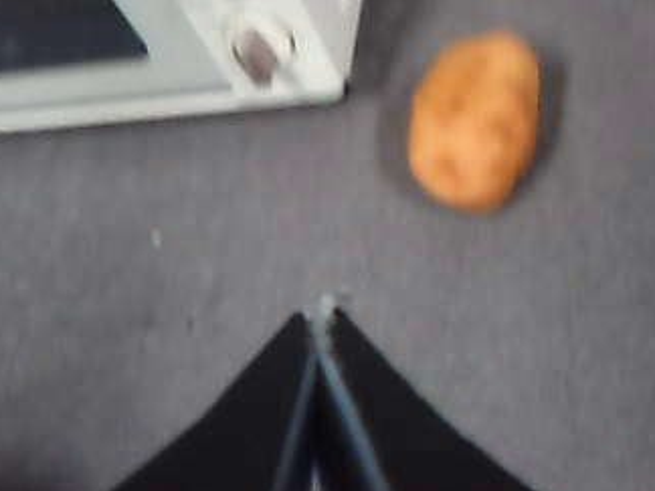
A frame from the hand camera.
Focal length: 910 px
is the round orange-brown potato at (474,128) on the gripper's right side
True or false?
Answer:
True
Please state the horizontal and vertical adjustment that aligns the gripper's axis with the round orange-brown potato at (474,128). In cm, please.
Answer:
7.1 centimetres right and 7.1 centimetres down
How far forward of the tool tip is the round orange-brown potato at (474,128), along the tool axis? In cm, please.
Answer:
~29.2 centimetres
